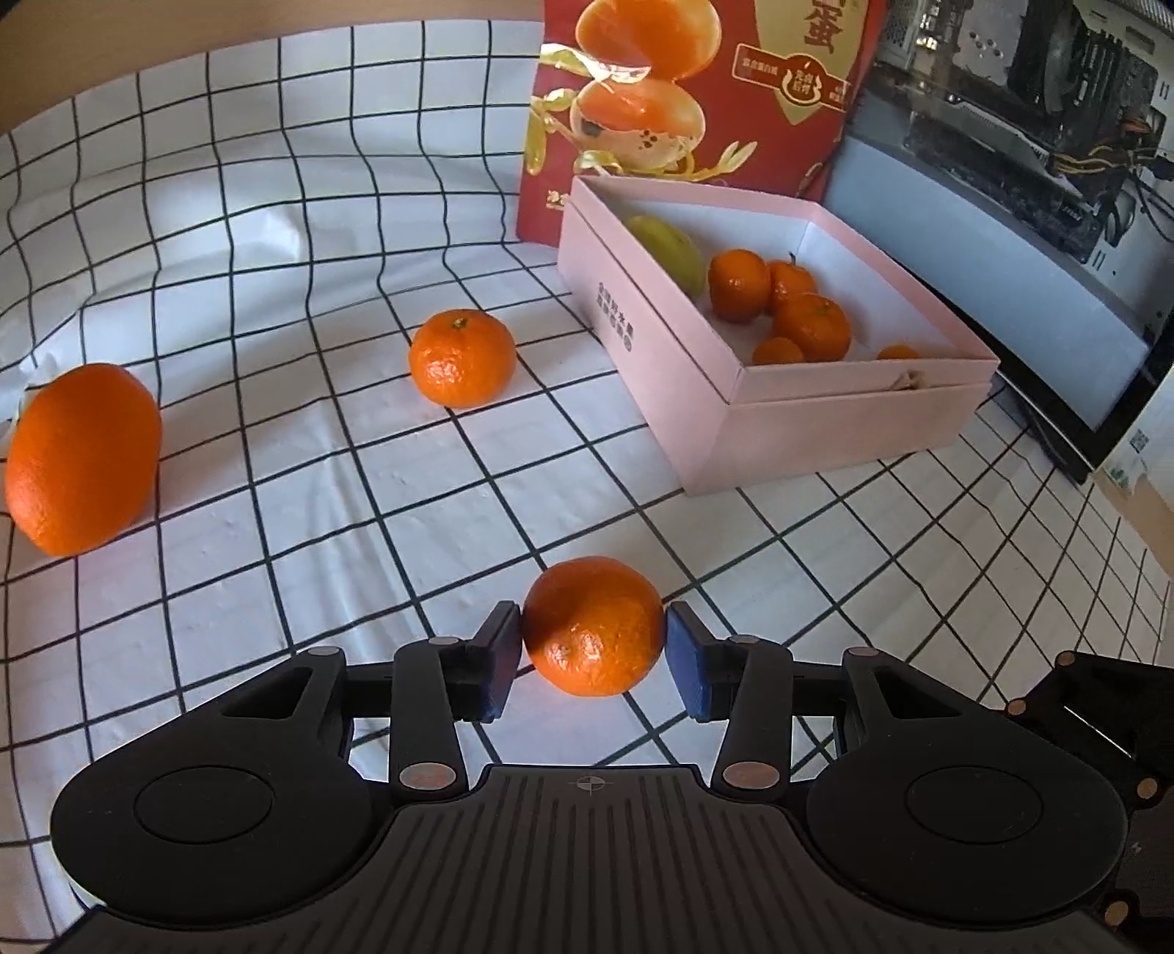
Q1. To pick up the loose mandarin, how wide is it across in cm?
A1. 4.7 cm wide.

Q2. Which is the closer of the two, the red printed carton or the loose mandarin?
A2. It looks like the loose mandarin is nearer.

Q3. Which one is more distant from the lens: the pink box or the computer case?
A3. Farther: the computer case

